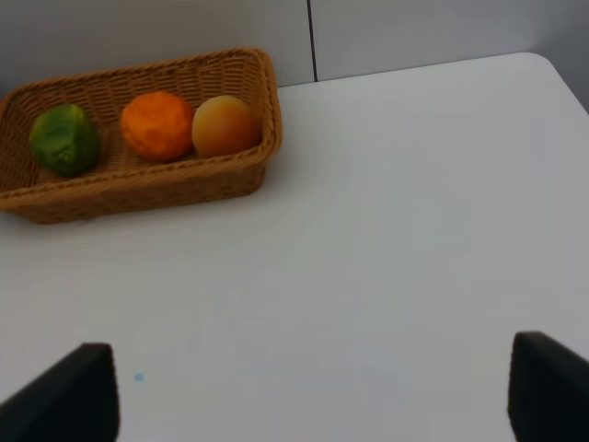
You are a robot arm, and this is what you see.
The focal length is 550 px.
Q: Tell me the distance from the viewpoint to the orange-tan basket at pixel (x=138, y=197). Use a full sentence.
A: By my estimate, the orange-tan basket at pixel (x=138, y=197) is 0.528 m from the camera.
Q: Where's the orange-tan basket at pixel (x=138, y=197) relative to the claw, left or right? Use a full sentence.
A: To reach the orange-tan basket at pixel (x=138, y=197), the hand has to go left.
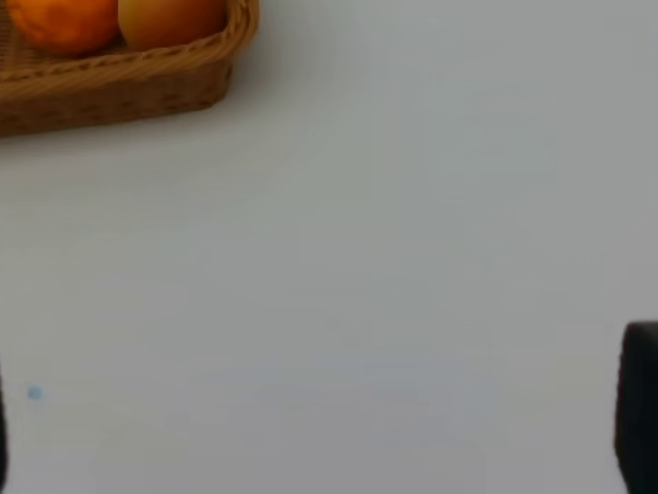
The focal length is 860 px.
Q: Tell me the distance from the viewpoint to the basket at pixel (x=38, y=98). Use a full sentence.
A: By my estimate, the basket at pixel (x=38, y=98) is 0.509 m from the camera.
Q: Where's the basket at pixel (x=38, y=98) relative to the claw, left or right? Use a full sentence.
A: To reach the basket at pixel (x=38, y=98), the hand has to go left.
